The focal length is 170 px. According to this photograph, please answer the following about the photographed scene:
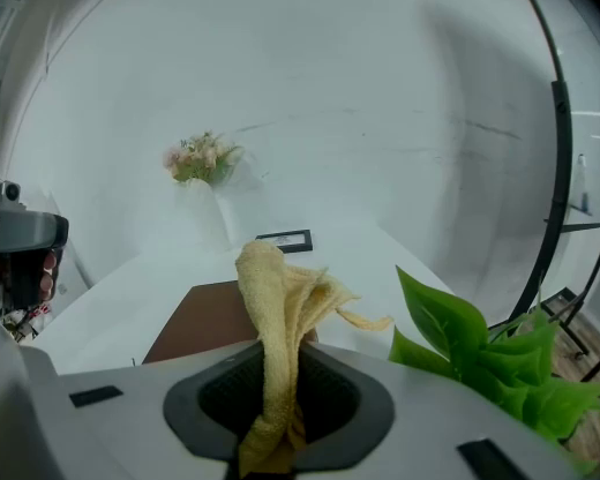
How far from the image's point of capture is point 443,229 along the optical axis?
0.50m

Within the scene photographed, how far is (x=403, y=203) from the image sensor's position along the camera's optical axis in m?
0.48

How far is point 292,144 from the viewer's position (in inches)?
17.17

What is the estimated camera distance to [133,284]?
34.0 centimetres

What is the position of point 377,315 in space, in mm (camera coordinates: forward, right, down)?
(202, 101, 95)

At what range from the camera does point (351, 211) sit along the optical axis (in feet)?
1.64

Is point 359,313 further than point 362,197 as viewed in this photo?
No

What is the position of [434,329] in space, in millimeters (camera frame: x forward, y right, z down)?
(91, 90, 57)

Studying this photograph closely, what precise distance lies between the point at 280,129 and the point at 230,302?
1.435 ft

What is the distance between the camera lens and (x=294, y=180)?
18.54 inches

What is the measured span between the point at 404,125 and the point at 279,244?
0.47 metres

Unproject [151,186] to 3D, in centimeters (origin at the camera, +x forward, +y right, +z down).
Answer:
(47.2, -50.2, -19.5)

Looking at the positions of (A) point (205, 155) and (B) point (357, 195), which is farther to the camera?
(B) point (357, 195)

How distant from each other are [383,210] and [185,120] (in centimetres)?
64.4

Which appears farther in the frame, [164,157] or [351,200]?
[351,200]

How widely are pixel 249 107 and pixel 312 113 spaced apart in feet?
0.54

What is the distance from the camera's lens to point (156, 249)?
0.56 meters

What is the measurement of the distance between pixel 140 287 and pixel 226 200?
0.34m

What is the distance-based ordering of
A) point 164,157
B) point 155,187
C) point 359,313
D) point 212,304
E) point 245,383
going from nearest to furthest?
point 245,383 < point 212,304 < point 359,313 < point 164,157 < point 155,187

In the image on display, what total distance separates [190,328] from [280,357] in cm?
12.1

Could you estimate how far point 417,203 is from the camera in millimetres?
480

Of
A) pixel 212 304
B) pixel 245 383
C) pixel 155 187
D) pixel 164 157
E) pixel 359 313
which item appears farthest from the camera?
pixel 155 187

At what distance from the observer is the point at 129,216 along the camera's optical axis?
511 millimetres
